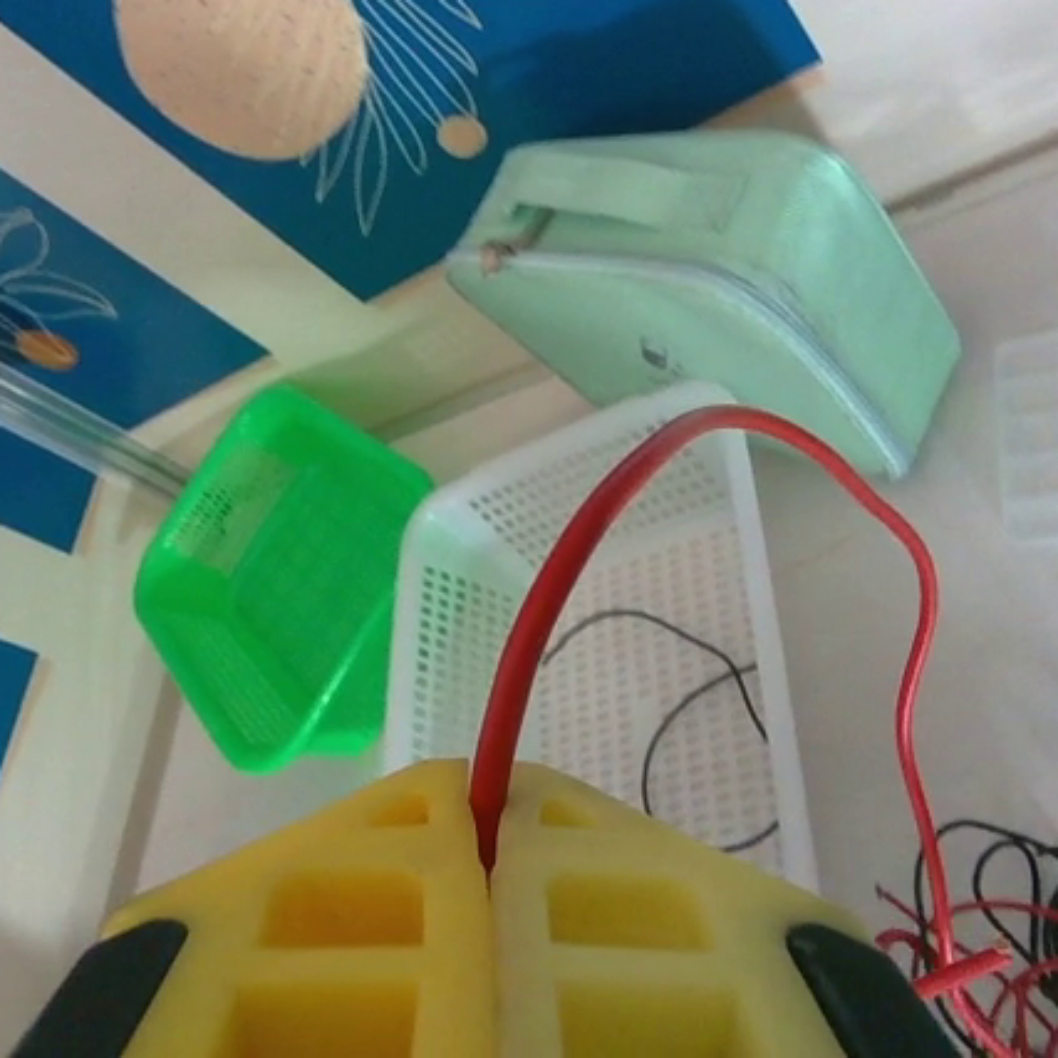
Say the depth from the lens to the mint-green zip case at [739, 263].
0.451 m
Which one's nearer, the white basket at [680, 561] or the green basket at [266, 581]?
the white basket
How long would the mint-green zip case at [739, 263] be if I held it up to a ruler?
0.287 m
